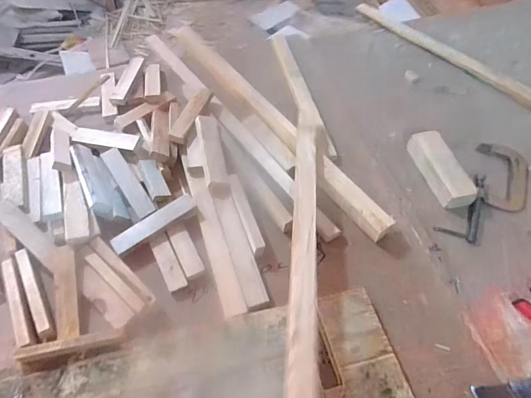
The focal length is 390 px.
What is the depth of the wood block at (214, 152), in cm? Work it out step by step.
Edge pixels: (204, 115), (220, 198)
Physical size: about 16.3 cm
Apparent size = sqrt((220 - 204)^2 + (198 - 115)^2) = 85 px
Depth = focal length * physical size / apparent size = 390 * 16.3 / 85 = 74.8 cm
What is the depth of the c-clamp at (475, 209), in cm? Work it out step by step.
Edge pixels: (516, 150), (467, 242)
Physical size: about 18.9 cm
Apparent size = sqrt((516 - 467)^2 + (242 - 150)^2) = 104 px
Depth = focal length * physical size / apparent size = 390 * 18.9 / 104 = 70.9 cm
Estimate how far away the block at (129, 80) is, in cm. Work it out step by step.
Edge pixels: (138, 56), (116, 104)
Physical size: about 12.8 cm
Apparent size = sqrt((138 - 116)^2 + (104 - 56)^2) = 53 px
Depth = focal length * physical size / apparent size = 390 * 12.8 / 53 = 94.2 cm
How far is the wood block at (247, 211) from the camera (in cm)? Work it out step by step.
Edge pixels: (229, 174), (262, 255)
Physical size: about 15.3 cm
Apparent size = sqrt((262 - 229)^2 + (255 - 174)^2) = 87 px
Depth = focal length * physical size / apparent size = 390 * 15.3 / 87 = 68.6 cm
